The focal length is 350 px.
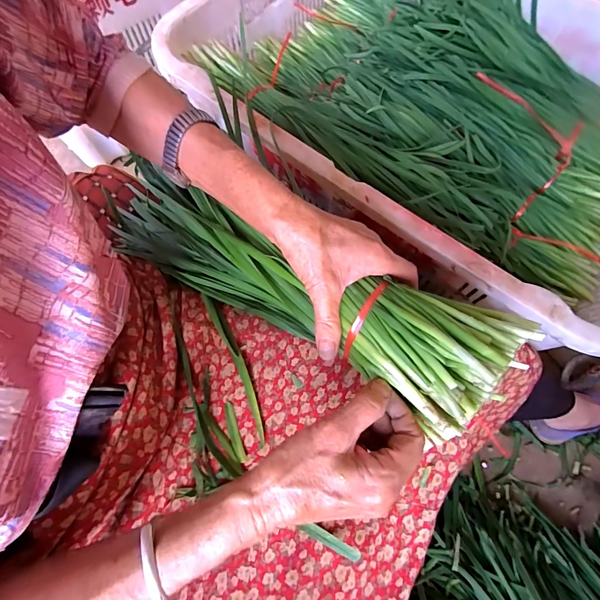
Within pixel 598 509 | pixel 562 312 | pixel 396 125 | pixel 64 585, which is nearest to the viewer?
pixel 64 585

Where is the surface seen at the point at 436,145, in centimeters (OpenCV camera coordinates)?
(18.5, -20.9, 48.0)

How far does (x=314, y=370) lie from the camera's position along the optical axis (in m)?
0.347

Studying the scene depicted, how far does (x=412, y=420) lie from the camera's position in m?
0.250

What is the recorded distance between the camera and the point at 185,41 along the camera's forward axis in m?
0.488

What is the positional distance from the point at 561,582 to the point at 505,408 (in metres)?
0.332

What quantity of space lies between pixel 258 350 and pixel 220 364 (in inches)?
1.61

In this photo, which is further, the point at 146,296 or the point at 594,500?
the point at 594,500

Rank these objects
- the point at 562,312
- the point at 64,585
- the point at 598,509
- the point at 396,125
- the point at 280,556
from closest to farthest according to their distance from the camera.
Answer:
the point at 64,585
the point at 280,556
the point at 562,312
the point at 396,125
the point at 598,509

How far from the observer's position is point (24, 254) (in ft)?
0.622

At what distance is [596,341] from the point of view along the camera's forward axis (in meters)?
0.325

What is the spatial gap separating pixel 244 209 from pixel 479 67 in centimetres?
46.6

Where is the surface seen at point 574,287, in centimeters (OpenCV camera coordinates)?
(35.5, -1.7, 45.8)

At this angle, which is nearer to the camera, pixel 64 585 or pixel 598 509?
pixel 64 585

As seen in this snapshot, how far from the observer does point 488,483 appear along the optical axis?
0.618 meters

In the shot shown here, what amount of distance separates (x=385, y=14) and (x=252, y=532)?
0.750 m

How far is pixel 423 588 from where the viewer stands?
1.783 ft

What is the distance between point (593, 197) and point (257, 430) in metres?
0.540

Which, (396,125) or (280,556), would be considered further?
(396,125)

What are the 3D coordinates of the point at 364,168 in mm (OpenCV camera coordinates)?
(82, -167, 449)

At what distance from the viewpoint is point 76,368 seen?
21.9cm

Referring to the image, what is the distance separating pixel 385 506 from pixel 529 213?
18.09 inches

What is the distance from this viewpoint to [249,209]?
265 millimetres
